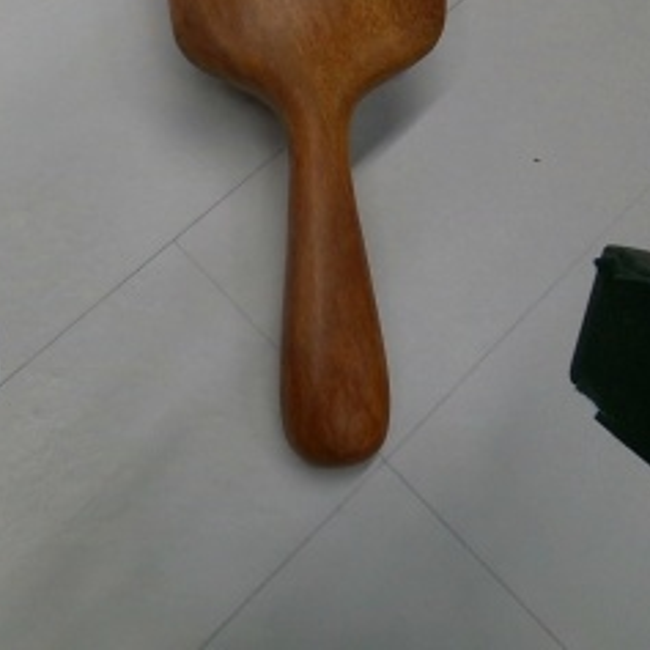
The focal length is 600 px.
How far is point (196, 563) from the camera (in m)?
0.17
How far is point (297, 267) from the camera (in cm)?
16.7
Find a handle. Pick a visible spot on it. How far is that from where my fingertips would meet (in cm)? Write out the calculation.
Where the fingertips would meet: at (267, 295), depth ≈ 10.8 cm
Handle: at (335, 390), depth ≈ 16.0 cm
Ahead = object depth - fingertip depth = 16.0 - 10.8 = 5.2 cm
Right of the fingertips ≈ 2.1 cm
Down from the fingertips ≈ 2.3 cm
Straight-line distance = sqrt(ahead^2 + right^2 + down^2) = sqrt(5.2^2 + 2.1^2 + 2.3^2) = 6.1 cm
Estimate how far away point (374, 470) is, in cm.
17.3
